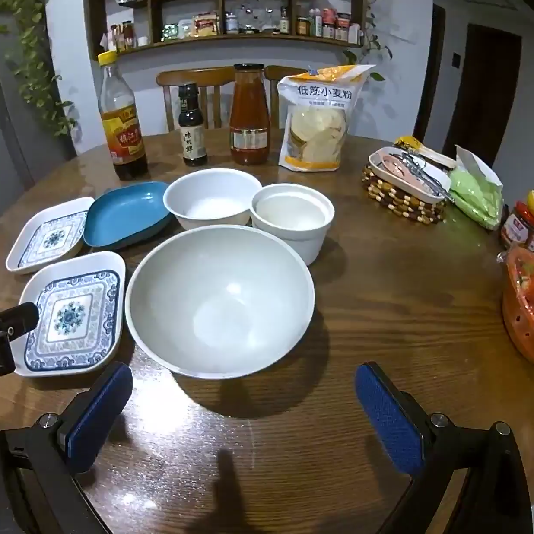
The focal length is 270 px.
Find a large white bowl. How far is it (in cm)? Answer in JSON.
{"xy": [221, 299], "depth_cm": 25.0}
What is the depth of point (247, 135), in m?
0.393
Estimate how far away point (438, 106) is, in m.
2.012
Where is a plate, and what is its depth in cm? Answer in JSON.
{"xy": [77, 295], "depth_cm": 26.1}
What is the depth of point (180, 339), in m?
0.215
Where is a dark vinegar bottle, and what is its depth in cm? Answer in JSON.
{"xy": [190, 120], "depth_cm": 38.0}
